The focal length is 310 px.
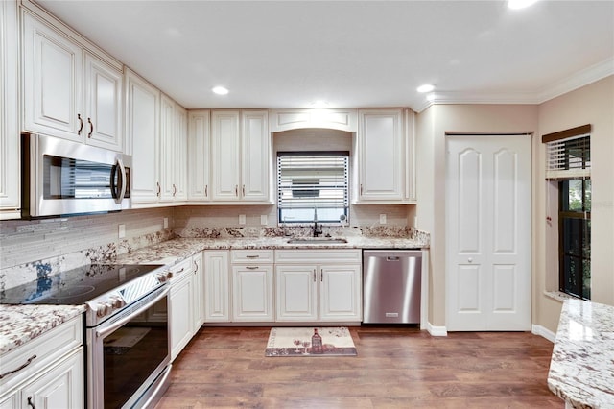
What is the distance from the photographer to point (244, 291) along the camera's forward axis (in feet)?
11.0

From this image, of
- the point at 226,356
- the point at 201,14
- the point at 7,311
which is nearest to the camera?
the point at 7,311

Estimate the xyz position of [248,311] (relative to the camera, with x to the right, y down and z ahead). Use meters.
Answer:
(-0.62, 1.14, 3.35)

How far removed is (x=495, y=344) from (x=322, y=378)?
1757mm

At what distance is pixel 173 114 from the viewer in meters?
3.29

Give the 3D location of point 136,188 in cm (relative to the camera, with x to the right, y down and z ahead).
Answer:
(-139, -13, 257)

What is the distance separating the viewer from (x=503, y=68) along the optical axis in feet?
8.23

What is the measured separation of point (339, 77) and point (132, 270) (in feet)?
7.21

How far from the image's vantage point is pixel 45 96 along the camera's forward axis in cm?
167

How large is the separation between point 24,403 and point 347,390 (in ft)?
6.05

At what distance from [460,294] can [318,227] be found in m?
1.74

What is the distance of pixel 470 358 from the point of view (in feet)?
8.92

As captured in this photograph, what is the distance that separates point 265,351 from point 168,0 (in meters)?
2.71

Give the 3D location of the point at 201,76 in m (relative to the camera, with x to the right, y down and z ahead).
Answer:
(-0.89, -1.08, 2.65)

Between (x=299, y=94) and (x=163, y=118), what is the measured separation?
1.35 m

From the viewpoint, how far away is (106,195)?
205cm

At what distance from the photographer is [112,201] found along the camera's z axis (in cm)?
210

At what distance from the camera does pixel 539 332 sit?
314cm

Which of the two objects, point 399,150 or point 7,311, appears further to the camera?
point 399,150

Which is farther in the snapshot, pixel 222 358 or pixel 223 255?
pixel 223 255

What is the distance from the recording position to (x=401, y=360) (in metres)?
2.69

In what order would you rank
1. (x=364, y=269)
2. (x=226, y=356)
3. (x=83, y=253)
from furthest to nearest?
(x=364, y=269) > (x=226, y=356) > (x=83, y=253)

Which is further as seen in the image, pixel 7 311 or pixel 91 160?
pixel 91 160
